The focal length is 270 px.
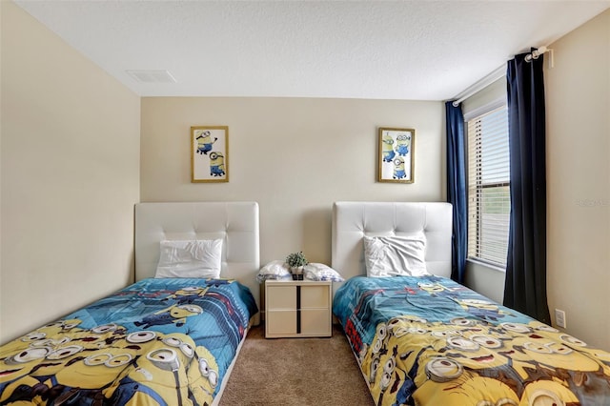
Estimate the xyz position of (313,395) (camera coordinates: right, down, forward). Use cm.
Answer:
(5, 125, 178)

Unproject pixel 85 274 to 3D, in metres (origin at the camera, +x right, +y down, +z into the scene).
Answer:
(-1.70, 0.55, 2.11)

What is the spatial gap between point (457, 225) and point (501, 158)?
0.77m

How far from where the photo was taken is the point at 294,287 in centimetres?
248

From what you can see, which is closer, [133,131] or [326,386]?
[326,386]

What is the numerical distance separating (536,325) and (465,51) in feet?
6.31

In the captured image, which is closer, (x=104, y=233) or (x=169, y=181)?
(x=104, y=233)

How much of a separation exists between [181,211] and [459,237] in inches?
113

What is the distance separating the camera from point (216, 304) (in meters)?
2.00

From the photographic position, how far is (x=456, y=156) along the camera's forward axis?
9.45ft

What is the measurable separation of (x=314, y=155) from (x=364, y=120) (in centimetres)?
68

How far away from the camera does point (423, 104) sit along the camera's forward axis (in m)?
3.02

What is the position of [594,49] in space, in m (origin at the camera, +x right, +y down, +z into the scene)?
(1.79, -0.95, 1.69)

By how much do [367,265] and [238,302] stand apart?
48.8 inches

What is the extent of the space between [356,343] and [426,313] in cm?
57

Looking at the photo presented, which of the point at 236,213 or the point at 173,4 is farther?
the point at 236,213

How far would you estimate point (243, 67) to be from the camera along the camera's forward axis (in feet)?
7.49

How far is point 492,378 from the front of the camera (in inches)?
42.9

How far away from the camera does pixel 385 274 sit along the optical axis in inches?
102

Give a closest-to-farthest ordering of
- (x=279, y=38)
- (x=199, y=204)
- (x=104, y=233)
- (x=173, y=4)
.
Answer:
(x=173, y=4), (x=279, y=38), (x=104, y=233), (x=199, y=204)

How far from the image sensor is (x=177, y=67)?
2.28 m

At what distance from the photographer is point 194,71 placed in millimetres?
2357

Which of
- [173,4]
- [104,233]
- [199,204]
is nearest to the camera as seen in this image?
[173,4]
